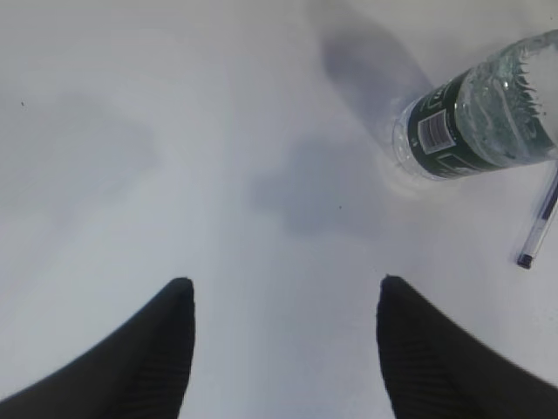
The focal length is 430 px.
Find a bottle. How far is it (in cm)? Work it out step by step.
Pixel: (491, 120)
Edges: (472, 69), (490, 170)
Apparent size = √((490 − 472)² + (170 − 69)²) = 103 px
True size ≈ 5.2 cm
Depth = focal length × true size / apparent size = 430 × 5.2 / 103 = 21.7 cm
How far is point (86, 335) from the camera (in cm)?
25.1
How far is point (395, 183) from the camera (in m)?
0.297
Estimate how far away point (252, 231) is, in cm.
27.4
